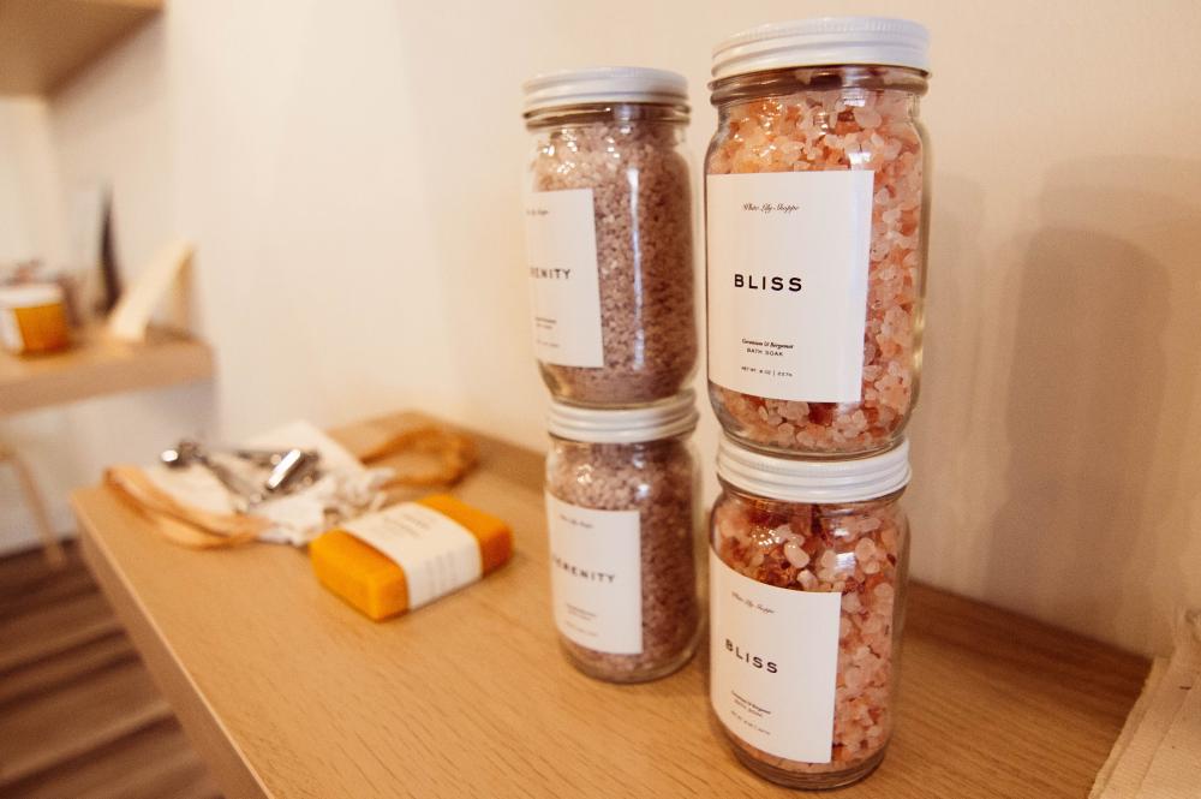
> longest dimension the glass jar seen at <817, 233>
147 millimeters.
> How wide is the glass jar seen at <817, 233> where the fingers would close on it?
74 millimeters.
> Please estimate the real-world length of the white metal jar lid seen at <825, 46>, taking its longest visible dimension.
70 millimeters.
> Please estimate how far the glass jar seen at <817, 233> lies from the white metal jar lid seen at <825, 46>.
60 millimeters.
